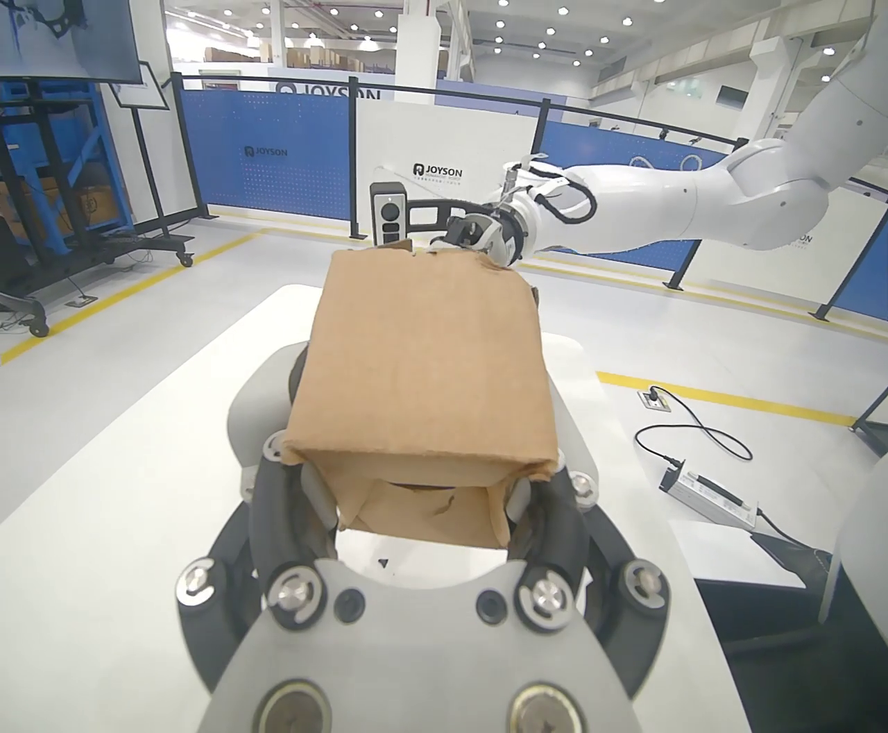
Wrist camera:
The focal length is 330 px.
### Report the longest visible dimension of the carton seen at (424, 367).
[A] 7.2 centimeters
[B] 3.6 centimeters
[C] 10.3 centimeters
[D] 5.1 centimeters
[C] 10.3 centimeters

